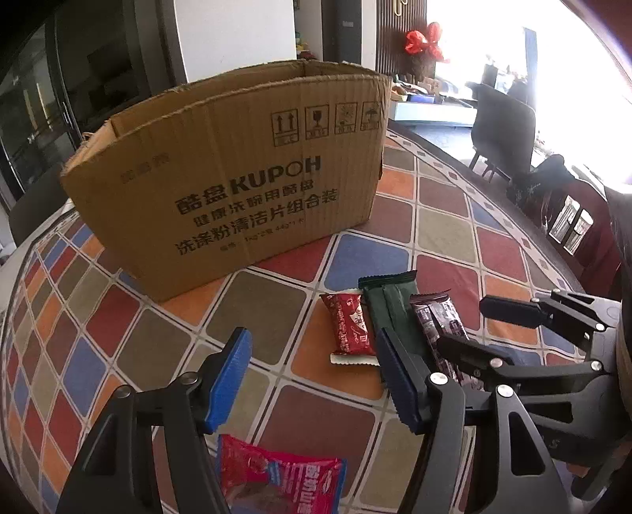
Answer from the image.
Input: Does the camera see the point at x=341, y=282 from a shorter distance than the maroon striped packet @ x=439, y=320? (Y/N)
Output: N
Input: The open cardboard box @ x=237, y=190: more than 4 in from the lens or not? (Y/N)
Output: Y
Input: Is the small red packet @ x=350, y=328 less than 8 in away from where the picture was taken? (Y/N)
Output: Y
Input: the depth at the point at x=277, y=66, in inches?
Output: The depth is 7.6 in.
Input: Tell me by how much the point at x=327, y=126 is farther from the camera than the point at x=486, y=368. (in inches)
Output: 1.8 in, approximately.
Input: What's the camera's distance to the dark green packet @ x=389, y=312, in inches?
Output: It's about 6.8 in away.
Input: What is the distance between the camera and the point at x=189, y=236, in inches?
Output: The depth is 6.2 in.
